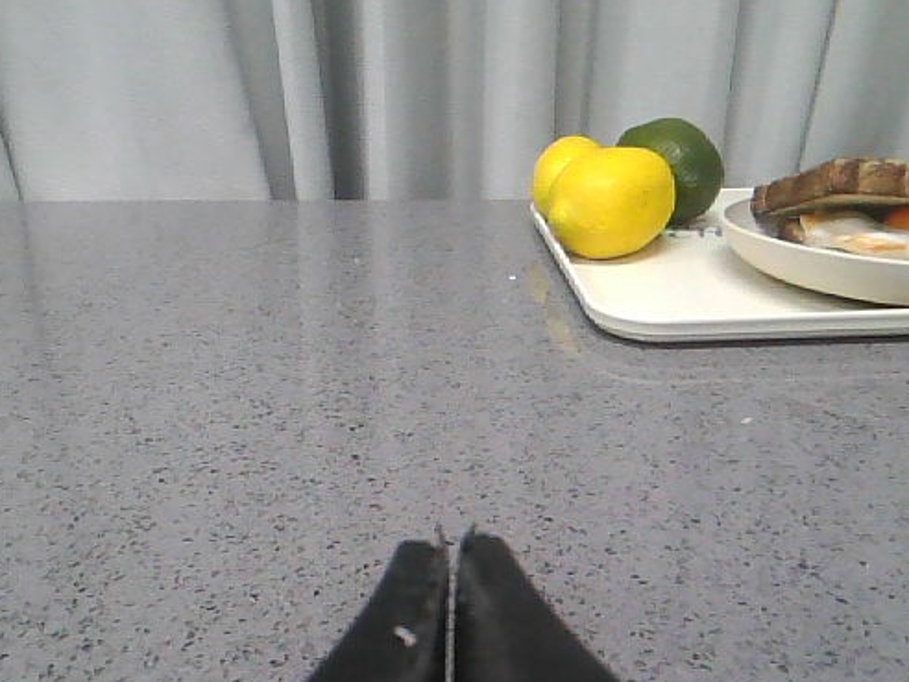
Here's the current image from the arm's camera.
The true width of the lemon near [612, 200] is 7.4 cm.
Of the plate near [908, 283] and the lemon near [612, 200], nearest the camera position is the plate.
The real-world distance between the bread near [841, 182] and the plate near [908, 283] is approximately 6.9 cm.
